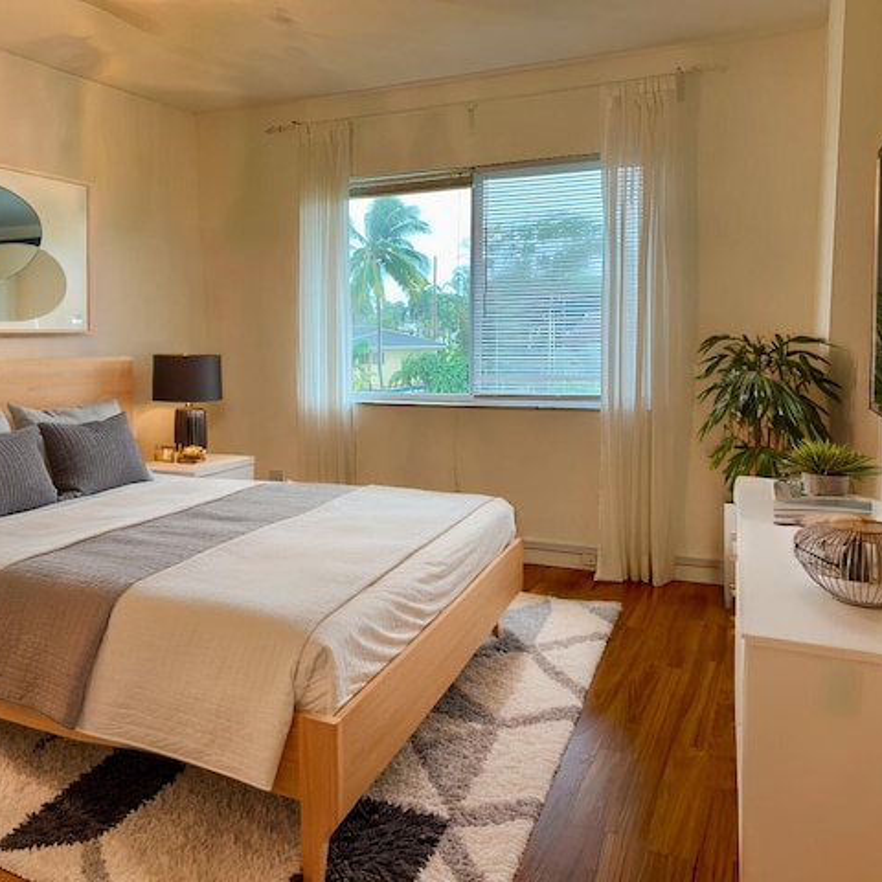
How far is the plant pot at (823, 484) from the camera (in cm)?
264.1
